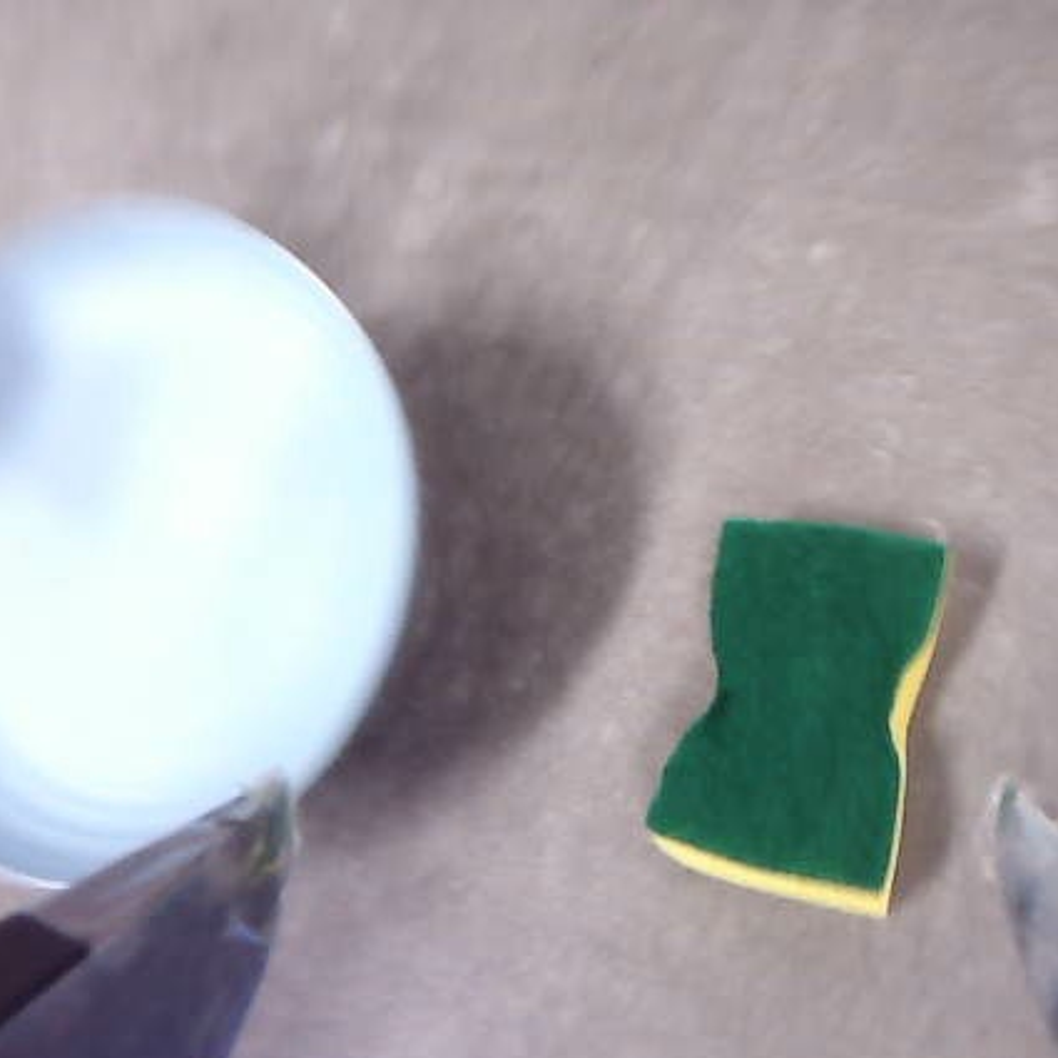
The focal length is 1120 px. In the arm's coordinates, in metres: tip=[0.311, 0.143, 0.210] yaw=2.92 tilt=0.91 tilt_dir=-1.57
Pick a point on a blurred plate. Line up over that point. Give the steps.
Blurred plate: pixel (118, 538)
Spot straight below the gripper: (841, 1038)
Gap right in the picture ≈ -0.214 m
Gap up in the picture ≈ 0.149 m
Picture right, in the arm's axes = (cos(yaw), sin(yaw)) = (cos(2.92), sin(2.92)) = (-0.976, 0.220)
Picture up, in the arm's axes = (-sin(yaw), cos(yaw)) = (-0.220, -0.976)
Move = gap right · picture right + gap up · picture up = -0.214 · (-0.976, 0.220) + 0.149 · (-0.220, -0.976) = (0.176, -0.193) m
New position = tip + move = (0.311, 0.143) + (0.176, -0.193) = (0.487, -0.050) m
Distance to move = √(0.176² + (-0.193)²) = 0.261 m
Lined up before moving (within 0.02 m)? 0.261 ≥ 0.02, so no
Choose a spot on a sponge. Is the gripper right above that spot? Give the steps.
Sponge: pixel (802, 708)
Spot straight below the gripper: (841, 1038)
Gap right in the picture ≈ 0.001 m
Gap up in the picture ≈ 0.078 m
Picture right, in the arm's axes = (cos(yaw), sin(yaw)) = (cos(2.92), sin(2.92)) = (-0.976, 0.220)
Picture up, in the arm's axes = (-sin(yaw), cos(yaw)) = (-0.220, -0.976)
Move = gap right · picture right + gap up · picture up = 0.001 · (-0.976, 0.220) + 0.078 · (-0.220, -0.976) = (-0.018, -0.076) m
New position = tip + move = (0.311, 0.143) + (-0.018, -0.076) = (0.293, 0.067) m
Distance to move = √((-0.018)² + (-0.076)²) = 0.078 m
Lined up (within 0.02 m)? 0.078 ≥ 0.02, so no
